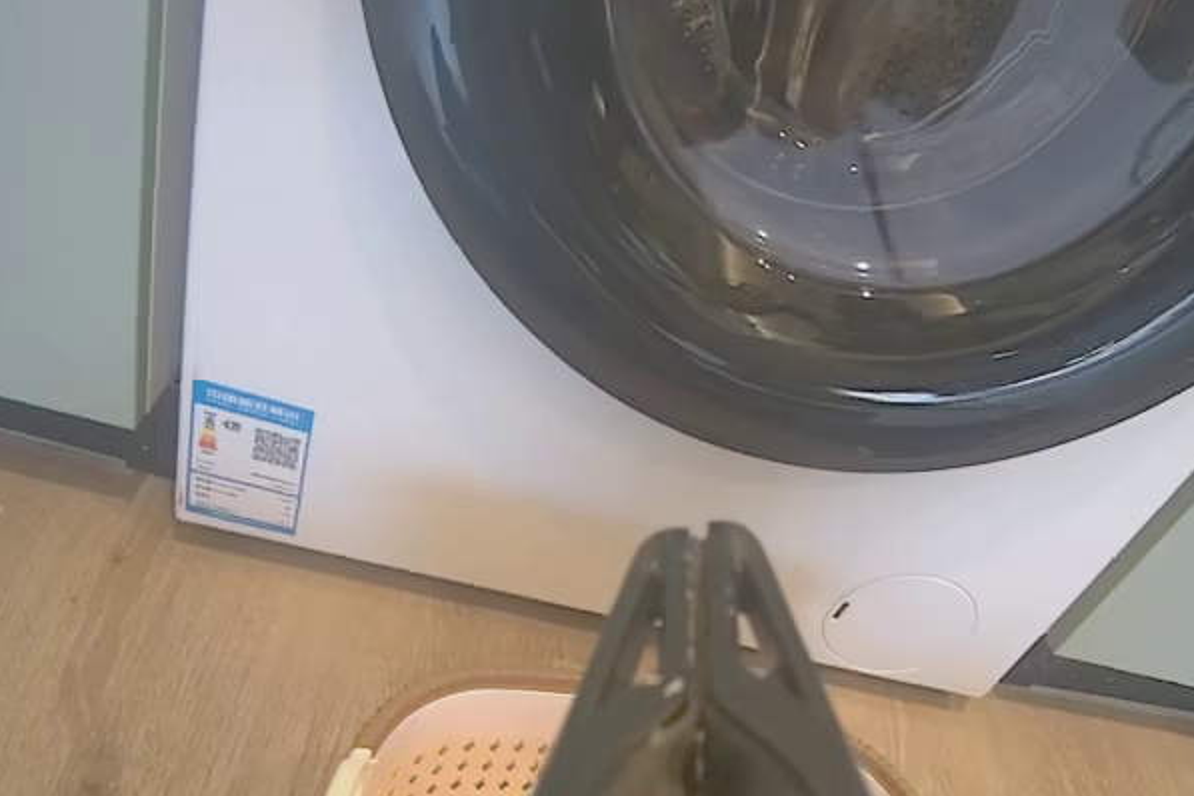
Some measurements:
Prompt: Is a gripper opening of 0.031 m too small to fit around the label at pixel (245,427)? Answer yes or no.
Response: yes

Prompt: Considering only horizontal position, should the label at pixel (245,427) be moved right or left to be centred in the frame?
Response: right

